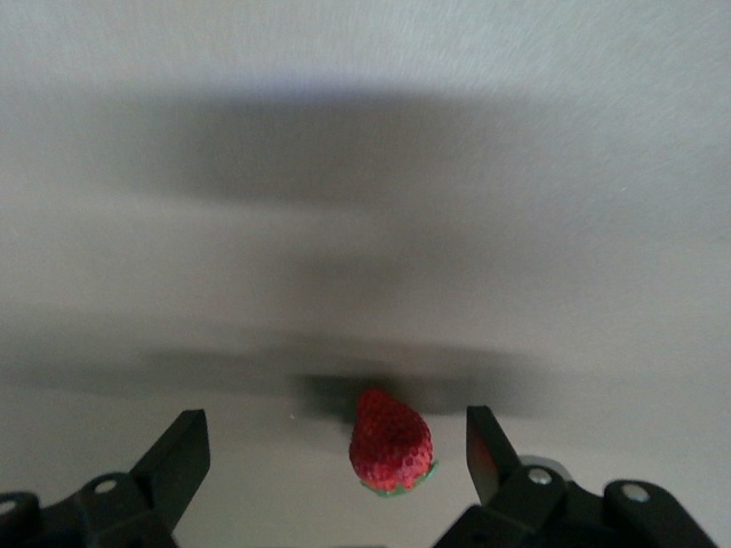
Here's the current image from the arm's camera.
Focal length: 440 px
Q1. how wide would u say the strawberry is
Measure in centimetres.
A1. Roughly 3.0 centimeters.

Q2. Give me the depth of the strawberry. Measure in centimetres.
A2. Roughly 14.5 centimeters.

